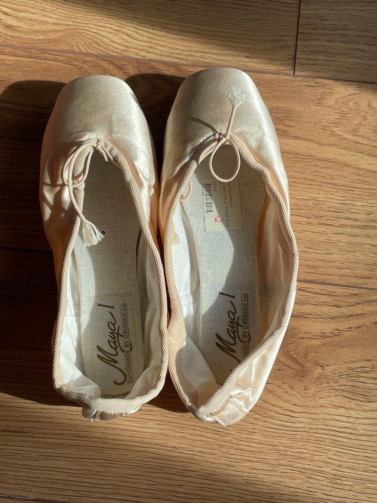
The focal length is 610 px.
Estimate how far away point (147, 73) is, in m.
0.427
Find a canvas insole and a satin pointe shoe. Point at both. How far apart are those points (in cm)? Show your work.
Canvas insole: pixel (110, 283), depth ≈ 40.3 cm
Satin pointe shoe: pixel (225, 244), depth ≈ 41.1 cm
Gap in the image plane ≈ 8.0 cm
Depth gap = 41.1 - 40.3 = 0.8 cm
Total distance = sqrt(gap in the image plane^2 + depth gap^2) = sqrt(8.0^2 + 0.8^2) = 8.0 cm
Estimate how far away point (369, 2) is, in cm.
43.4
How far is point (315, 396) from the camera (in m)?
0.408
